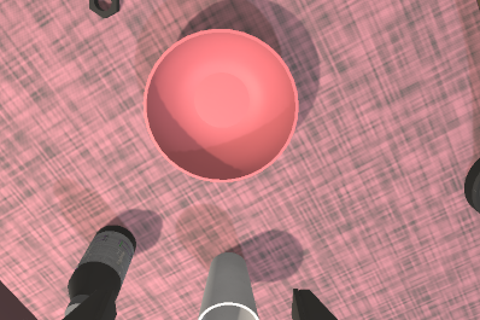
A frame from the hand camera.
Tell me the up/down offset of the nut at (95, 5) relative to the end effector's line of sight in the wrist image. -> up: 98 millimeters
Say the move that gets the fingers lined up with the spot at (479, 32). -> right: 264 millimeters, up: 73 millimeters
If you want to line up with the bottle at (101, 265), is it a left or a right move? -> left
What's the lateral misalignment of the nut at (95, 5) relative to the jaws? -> left: 120 millimeters
